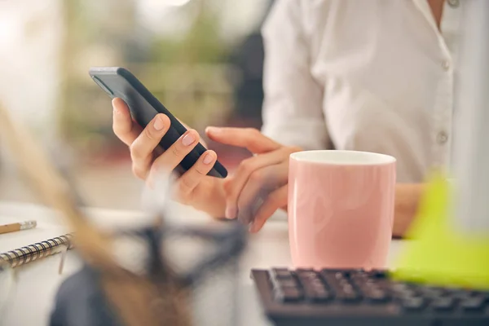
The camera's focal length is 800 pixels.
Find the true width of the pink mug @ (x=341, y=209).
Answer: 0.090 m
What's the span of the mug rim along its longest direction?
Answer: 0.088 m
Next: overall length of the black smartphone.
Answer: 0.146 m
